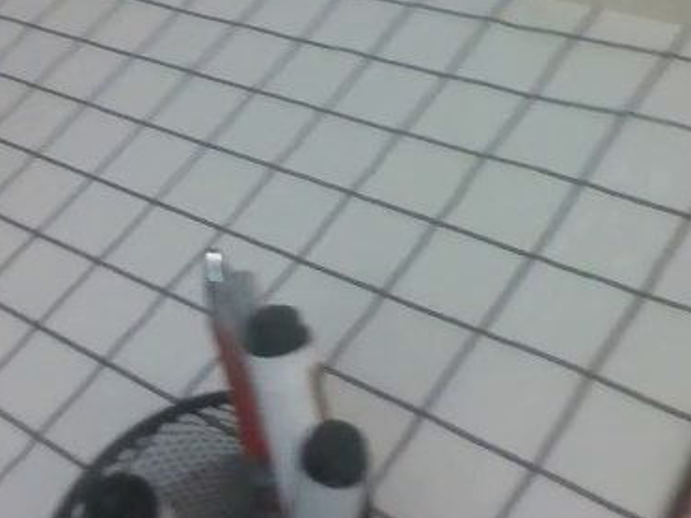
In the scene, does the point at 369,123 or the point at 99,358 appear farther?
the point at 369,123

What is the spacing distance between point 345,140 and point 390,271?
0.089 metres

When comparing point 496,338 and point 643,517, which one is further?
point 496,338

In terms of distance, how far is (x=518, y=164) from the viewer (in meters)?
0.472

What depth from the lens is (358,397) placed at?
0.422m

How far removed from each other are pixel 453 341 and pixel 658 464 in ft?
0.311

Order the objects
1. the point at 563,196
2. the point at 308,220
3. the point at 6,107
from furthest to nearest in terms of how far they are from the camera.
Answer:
the point at 6,107 → the point at 308,220 → the point at 563,196

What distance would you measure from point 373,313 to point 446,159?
0.085 m

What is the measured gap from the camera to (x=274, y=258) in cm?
48.9

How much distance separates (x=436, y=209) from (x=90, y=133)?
0.705 feet

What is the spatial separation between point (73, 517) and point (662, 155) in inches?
10.50

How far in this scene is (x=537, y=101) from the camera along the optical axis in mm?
494

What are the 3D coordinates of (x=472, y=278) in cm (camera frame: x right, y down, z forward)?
(5.0, 0.8, 44.1)

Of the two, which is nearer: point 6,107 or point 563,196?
point 563,196

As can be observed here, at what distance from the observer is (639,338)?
394 millimetres

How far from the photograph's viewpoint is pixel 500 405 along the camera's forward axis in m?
0.397

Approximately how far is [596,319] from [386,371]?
8.1 centimetres

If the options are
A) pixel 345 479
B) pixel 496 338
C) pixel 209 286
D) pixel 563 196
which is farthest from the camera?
pixel 563 196

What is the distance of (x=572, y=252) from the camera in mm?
432

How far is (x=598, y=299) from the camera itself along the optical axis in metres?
0.412

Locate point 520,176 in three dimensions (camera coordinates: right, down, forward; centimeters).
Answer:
(7.3, -3.5, 46.8)

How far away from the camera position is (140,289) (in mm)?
504

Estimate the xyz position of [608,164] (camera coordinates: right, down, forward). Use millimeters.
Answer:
(107, -39, 454)
